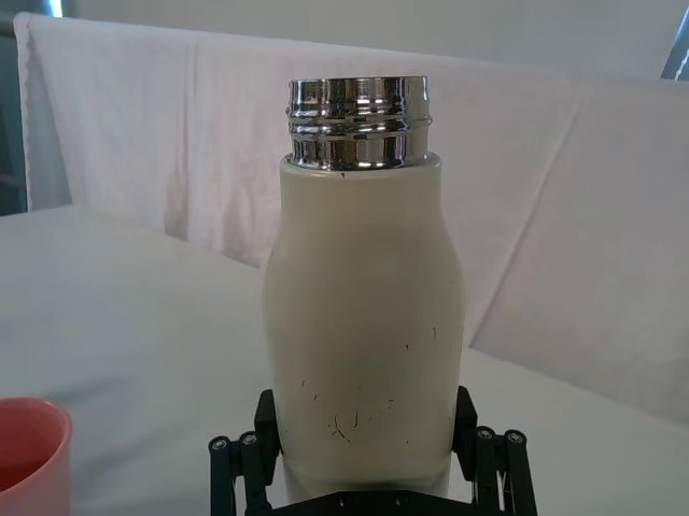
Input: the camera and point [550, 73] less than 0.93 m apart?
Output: yes
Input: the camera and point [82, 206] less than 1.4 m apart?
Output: yes
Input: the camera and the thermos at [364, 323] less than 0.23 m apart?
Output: yes
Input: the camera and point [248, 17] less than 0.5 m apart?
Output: no
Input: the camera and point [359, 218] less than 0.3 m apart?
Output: yes
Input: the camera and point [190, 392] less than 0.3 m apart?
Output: no
